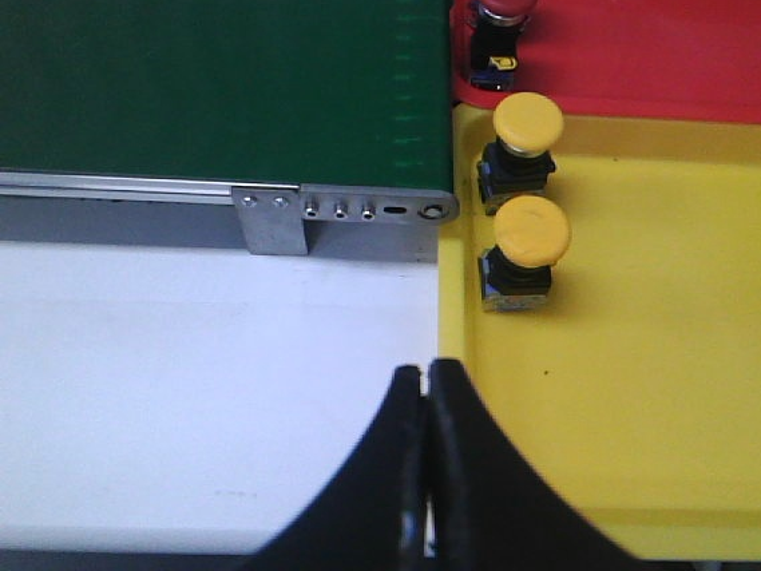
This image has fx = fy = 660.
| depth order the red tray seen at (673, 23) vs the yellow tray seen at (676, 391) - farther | red tray |
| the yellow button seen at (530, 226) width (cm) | 4 |
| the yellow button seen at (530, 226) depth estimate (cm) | 32 |
